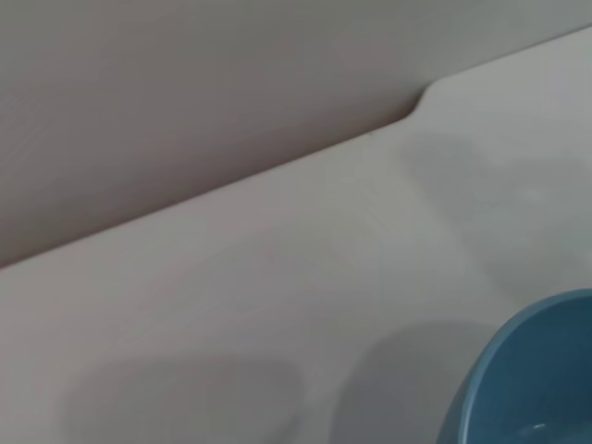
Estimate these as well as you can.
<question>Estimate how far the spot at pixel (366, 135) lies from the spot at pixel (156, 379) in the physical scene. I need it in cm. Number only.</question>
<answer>21.5</answer>
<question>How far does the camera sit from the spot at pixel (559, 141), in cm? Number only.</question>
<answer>40.5</answer>
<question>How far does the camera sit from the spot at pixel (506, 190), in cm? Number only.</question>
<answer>36.8</answer>
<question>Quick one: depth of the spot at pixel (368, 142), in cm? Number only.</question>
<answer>38.3</answer>
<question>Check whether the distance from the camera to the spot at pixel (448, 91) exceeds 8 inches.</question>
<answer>yes</answer>
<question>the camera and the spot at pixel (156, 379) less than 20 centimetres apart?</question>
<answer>no</answer>
